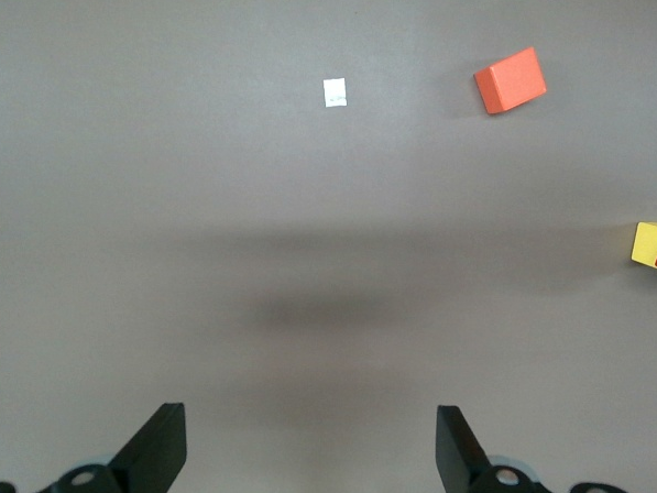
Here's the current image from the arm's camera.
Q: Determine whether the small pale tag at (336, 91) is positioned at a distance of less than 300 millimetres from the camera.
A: No
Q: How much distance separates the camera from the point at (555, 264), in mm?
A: 545 millimetres
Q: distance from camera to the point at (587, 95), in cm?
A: 50 centimetres
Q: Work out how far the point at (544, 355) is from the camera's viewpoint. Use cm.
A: 58 centimetres
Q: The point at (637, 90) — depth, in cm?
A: 49 centimetres
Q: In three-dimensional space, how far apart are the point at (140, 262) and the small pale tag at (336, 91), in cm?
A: 32 centimetres
